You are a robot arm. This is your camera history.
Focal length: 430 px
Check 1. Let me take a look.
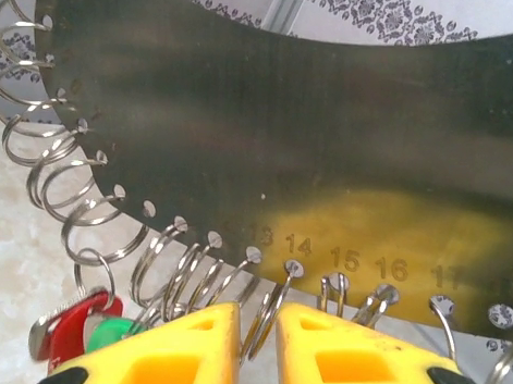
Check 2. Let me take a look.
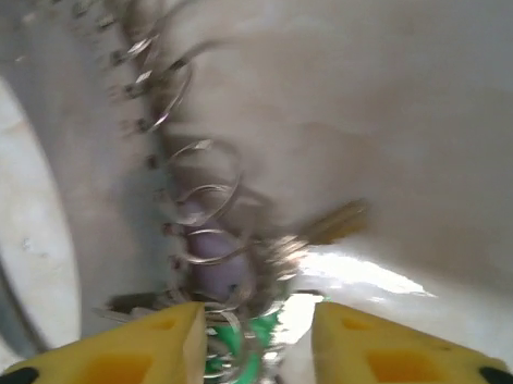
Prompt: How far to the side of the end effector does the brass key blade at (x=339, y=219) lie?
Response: Just about 0.8in right.

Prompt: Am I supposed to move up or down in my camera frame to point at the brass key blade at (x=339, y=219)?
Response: Up from the camera's view.

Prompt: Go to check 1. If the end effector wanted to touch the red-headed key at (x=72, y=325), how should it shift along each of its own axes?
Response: The fingertips need to go 1.9in left, 0.6in down and 0.5in forward.

